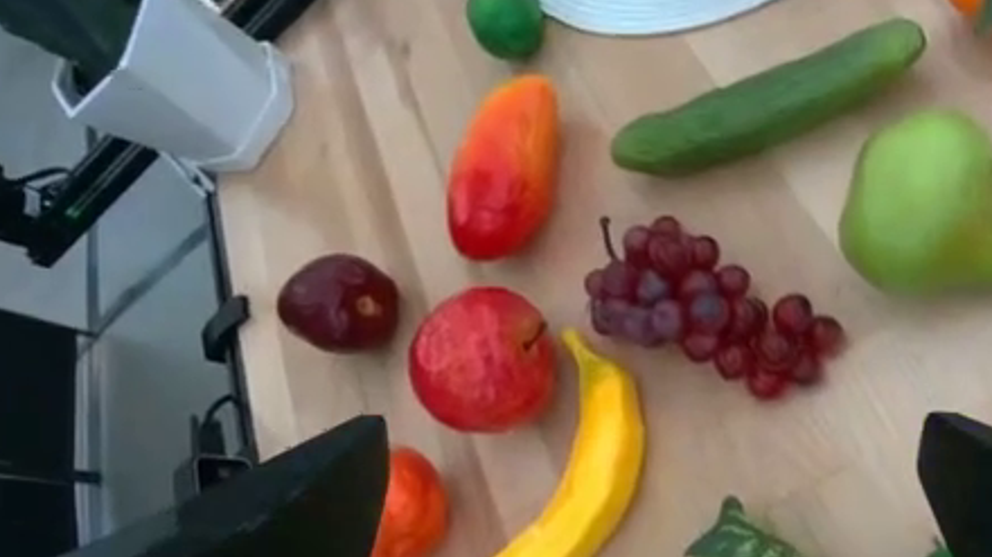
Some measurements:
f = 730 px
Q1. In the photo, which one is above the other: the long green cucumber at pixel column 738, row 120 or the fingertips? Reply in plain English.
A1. In the photo, the long green cucumber at pixel column 738, row 120 is above the fingertips.

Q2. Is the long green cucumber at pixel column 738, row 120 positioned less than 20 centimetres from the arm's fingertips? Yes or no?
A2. No.

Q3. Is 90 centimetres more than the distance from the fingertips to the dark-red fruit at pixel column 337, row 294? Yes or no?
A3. Yes.

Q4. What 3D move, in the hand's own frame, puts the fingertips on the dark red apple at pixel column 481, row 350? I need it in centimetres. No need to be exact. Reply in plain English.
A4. Measured from the fingertips in the gripper's own frame, the dark red apple at pixel column 481, row 350 lies 6 centimetres to the left, 9 centimetres down and 24 centimetres forward.

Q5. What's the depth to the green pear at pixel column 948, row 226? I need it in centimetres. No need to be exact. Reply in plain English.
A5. In this image, the depth of the green pear at pixel column 948, row 226 is roughly 28 centimetres.

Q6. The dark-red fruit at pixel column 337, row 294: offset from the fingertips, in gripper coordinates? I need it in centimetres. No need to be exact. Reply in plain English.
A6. Measured from the fingertips in the tool frame, the dark-red fruit at pixel column 337, row 294 lies 17 centimetres to the left, 9 centimetres down and 34 centimetres forward.

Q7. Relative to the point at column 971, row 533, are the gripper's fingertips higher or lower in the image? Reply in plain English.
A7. In the image, the gripper's fingertips appear higher than the point at column 971, row 533.

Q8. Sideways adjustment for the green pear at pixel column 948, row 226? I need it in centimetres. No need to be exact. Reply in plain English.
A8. To line the gripper up with the green pear at pixel column 948, row 226, it needs to move 13 centimetres to the right.

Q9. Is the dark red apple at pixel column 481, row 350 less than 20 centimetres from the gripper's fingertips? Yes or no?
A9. No.

